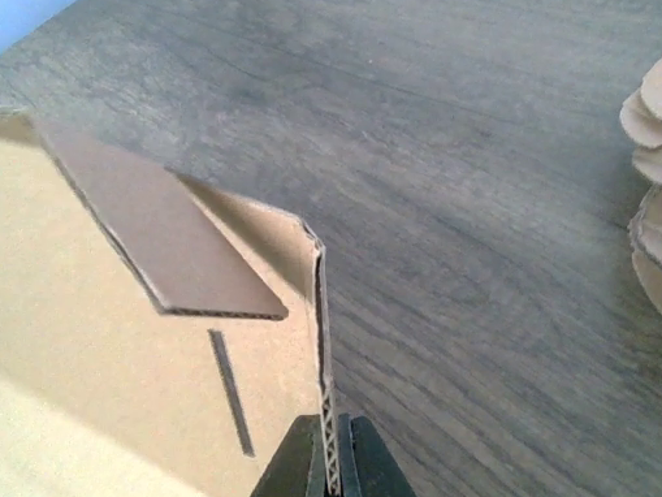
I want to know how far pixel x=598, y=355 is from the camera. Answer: ~20.2 cm.
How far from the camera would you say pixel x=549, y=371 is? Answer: ~20.4 cm.
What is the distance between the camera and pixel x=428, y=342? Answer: ~22.4 cm.
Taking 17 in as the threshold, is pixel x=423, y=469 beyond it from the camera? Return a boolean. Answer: False
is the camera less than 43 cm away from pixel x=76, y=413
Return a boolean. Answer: True
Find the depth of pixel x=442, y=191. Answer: ~27.2 cm.
